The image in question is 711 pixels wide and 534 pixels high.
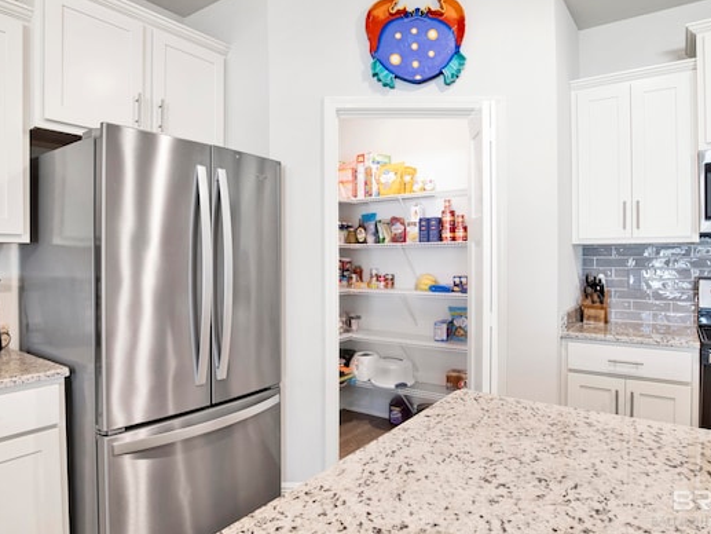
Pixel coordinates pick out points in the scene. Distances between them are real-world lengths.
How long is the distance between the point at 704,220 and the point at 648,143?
480 millimetres

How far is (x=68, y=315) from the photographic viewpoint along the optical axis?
169cm

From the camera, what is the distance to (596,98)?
2691mm

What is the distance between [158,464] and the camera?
1.69 m

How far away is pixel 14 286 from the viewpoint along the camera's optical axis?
2017 mm

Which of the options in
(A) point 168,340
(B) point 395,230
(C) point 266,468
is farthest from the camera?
(B) point 395,230

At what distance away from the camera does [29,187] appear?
187 cm

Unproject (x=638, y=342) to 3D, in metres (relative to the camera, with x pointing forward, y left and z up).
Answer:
(2.40, -1.38, -0.36)

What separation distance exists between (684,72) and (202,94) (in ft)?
8.11

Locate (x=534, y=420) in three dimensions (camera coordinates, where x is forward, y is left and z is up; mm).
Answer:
(1060, -386, -333)

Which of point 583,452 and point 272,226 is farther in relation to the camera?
point 272,226

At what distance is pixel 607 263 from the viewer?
3000 mm

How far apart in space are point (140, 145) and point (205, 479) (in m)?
1.31

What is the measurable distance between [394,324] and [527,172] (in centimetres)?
168

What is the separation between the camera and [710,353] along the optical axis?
2276 millimetres

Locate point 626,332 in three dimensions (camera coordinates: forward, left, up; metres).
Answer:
(2.54, -1.40, -0.34)

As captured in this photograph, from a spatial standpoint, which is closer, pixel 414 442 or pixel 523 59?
pixel 414 442

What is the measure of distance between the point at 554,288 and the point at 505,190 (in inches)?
21.6

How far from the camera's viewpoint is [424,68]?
2344 millimetres

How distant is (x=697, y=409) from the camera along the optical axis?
2.33m

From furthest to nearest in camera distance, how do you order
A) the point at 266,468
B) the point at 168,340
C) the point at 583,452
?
the point at 266,468
the point at 168,340
the point at 583,452

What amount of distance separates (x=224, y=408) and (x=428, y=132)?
253cm
